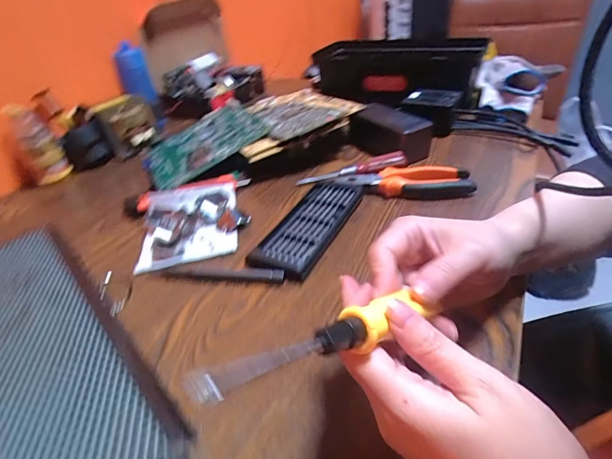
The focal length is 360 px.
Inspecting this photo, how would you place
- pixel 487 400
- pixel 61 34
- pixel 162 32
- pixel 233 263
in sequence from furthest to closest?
pixel 61 34 → pixel 162 32 → pixel 233 263 → pixel 487 400

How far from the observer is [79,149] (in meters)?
0.57

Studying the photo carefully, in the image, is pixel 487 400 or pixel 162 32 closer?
pixel 487 400

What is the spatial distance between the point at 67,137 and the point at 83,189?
0.271 ft

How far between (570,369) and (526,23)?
3.285ft

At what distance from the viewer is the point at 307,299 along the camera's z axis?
31.8 cm

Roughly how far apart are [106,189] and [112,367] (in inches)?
18.28

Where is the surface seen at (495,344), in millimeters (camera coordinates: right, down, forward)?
(135, 82, 259)

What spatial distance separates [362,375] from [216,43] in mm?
904

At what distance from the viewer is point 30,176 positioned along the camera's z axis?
0.55 m

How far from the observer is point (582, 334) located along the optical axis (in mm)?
428

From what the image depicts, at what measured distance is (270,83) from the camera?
0.82 metres

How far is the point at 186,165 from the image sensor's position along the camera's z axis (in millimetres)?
508

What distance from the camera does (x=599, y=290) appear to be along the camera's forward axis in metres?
0.43

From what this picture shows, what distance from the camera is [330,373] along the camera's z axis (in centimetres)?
25.7

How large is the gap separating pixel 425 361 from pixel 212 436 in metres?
0.15

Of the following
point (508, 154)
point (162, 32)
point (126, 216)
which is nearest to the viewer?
point (126, 216)

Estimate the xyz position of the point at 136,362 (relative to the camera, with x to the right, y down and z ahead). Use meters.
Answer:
(-0.078, 0.061, 0.167)

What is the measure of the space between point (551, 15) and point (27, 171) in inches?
51.67

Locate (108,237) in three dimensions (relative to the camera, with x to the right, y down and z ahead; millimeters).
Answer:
(-229, 10, 423)

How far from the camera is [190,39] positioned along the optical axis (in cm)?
80.8

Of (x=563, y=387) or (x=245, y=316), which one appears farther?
(x=563, y=387)
